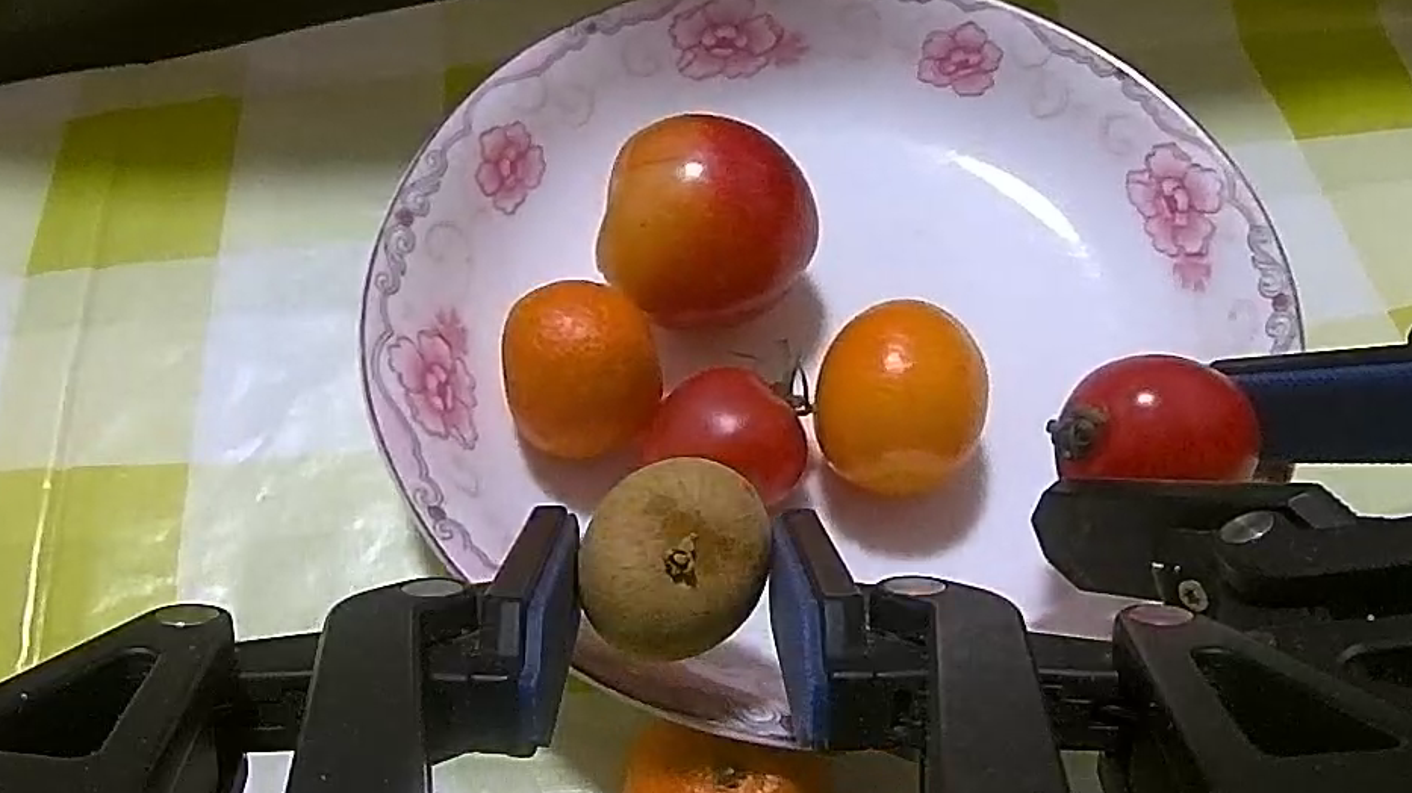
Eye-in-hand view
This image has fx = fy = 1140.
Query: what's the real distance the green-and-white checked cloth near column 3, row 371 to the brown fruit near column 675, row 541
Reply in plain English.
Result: Just about 0.186 m.
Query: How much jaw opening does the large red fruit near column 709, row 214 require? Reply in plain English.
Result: Approximately 0.041 m.
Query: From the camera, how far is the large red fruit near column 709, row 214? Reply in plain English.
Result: Approximately 0.211 m.
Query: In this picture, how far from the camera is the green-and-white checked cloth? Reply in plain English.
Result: That's 0.233 m.
